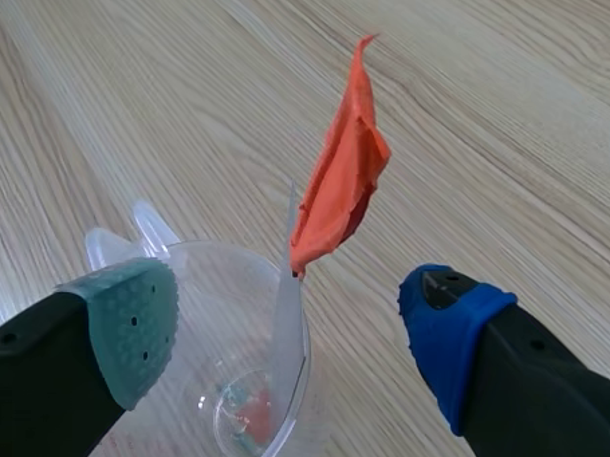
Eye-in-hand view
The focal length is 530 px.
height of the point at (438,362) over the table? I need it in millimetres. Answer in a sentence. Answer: Its height is 126 mm.
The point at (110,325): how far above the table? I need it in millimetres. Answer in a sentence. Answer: Its height is 152 mm.
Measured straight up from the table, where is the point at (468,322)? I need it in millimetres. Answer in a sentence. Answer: Its height is 141 mm.
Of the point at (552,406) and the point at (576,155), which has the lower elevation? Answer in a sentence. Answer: It's the point at (576,155).
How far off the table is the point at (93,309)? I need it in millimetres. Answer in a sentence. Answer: Its height is 159 mm.
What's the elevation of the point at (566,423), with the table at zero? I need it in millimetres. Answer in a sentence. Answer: Its height is 158 mm.
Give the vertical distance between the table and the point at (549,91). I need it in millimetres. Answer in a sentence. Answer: It's 0 mm up.
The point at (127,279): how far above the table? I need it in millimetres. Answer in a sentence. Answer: Its height is 151 mm.
